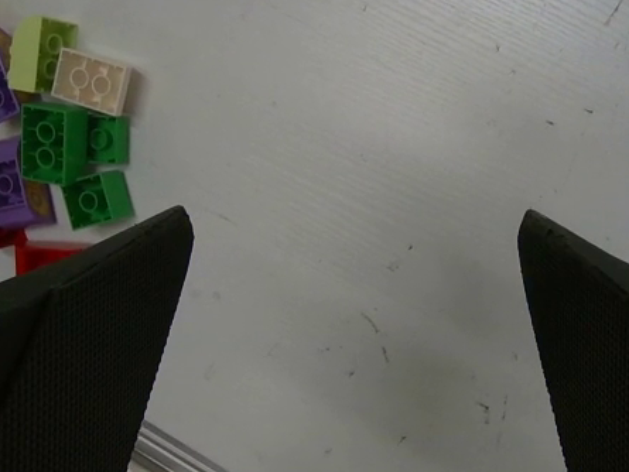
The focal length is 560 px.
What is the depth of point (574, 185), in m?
0.32
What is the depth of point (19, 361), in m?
0.08
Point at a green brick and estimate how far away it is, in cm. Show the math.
Position in the image: (98, 198)
Opposite edges: (92, 176), (103, 223)
Apparent size = sqrt((103 - 92)**2 + (223 - 176)**2) = 48 px
True size ~ 3.1 cm
Depth = focal length * true size / apparent size = 560 * 3.1 / 48 = 36.2 cm
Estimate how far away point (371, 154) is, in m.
0.34
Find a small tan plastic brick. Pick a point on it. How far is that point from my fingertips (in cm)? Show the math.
Where the fingertips would meet: at (352, 222), depth ~ 14.9 cm
Small tan plastic brick: at (91, 82), depth ~ 34.6 cm
Ahead = object depth - fingertip depth = 34.6 - 14.9 = 19.7 cm
Right of the fingertips ~ -17.3 cm
Down from the fingertips ~ -6.6 cm
Distance = sqrt(ahead**2 + right**2 + down**2) = sqrt(19.7**2 + (-17.3)**2 + (-6.6)**2) = 27.0 cm
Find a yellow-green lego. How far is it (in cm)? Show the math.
Position in the image: (41, 36)
Opposite edges: (35, 92), (48, 18)
Apparent size = sqrt((48 - 35)**2 + (92 - 18)**2) = 75 px
True size ~ 4.7 cm
Depth = focal length * true size / apparent size = 560 * 4.7 / 75 = 35.1 cm
